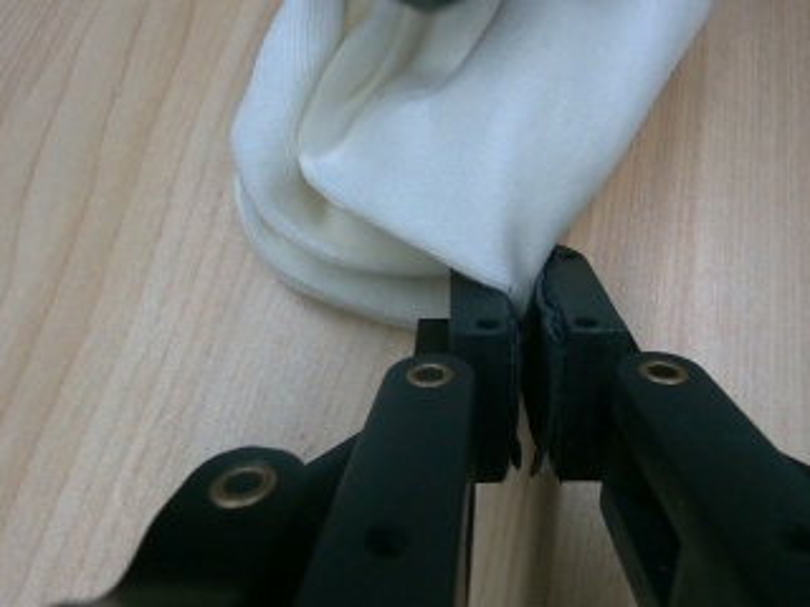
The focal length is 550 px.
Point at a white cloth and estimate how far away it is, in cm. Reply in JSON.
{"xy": [436, 127], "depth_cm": 8.8}
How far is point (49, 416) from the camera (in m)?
0.112
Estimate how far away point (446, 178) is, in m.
0.086
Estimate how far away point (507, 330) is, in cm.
7.7
